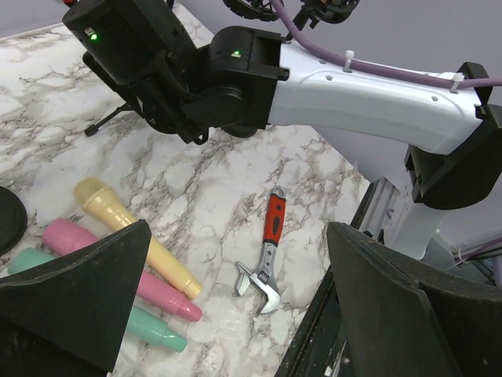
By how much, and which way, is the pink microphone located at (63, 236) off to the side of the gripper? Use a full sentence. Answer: The side-to-side move that centers the gripper on the pink microphone located at (63, 236) is 234 mm to the left.
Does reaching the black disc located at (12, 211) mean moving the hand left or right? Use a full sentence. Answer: With respect to the fingers, the black disc located at (12, 211) is located on the left.
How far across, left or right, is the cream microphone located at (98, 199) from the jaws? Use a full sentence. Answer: Measured sideways from the fingers, the position of the cream microphone located at (98, 199) is 209 mm to the left.
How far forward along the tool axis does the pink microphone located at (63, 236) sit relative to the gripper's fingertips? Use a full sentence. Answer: The approach depth from the fingertips to the pink microphone located at (63, 236) is about 125 mm.
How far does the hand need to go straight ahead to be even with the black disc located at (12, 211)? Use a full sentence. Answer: Along where the gripper points, the separation between its tips and the black disc located at (12, 211) is 154 mm.
